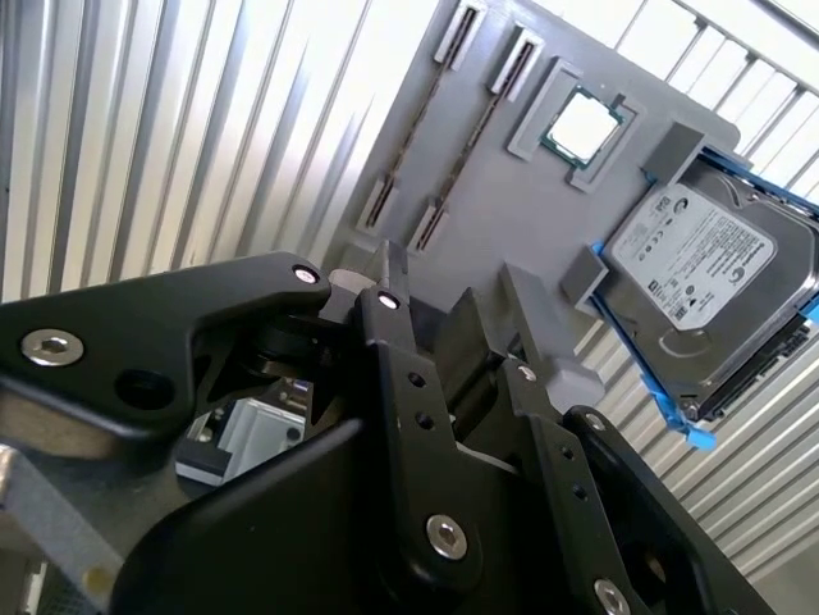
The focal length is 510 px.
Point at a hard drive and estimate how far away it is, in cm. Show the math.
Location: (707, 288)
Edges: (634, 347), (793, 208)
Span in the image = sqrt((793 - 634)^2 + (347 - 208)^2) = 211 px
Actual span ≈ 10.1 cm
Depth = focal length * actual span / span in the image = 510 * 10.1 / 211 = 24.4 cm
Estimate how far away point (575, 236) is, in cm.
35.0
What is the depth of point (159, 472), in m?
0.064
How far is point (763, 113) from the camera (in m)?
0.317
